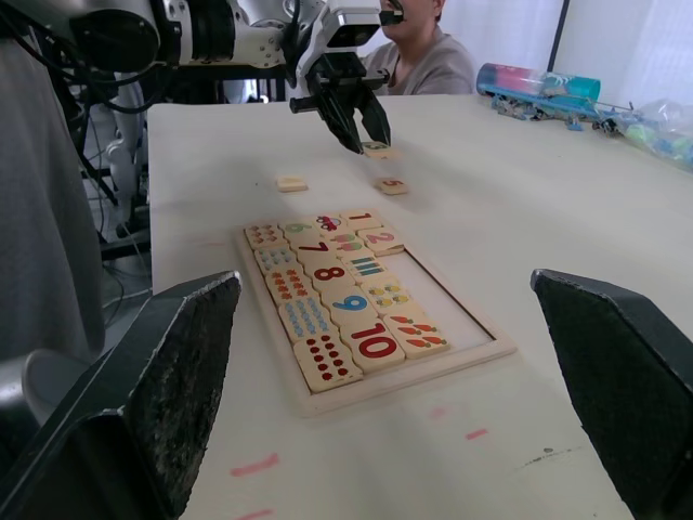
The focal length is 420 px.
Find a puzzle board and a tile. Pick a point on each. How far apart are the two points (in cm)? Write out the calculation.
Puzzle board: pixel (364, 320), depth ~ 25.5 cm
Tile: pixel (323, 358), depth ~ 22.8 cm
Gap in the image plane ~ 2.9 cm
Depth gap = 25.5 - 22.8 = 2.7 cm
Total distance = sqrt(gap in the image plane**2 + depth gap**2) = sqrt(2.9**2 + 2.7**2) = 4.0 cm
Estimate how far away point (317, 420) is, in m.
0.199
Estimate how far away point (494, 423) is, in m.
0.200
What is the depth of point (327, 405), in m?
0.205
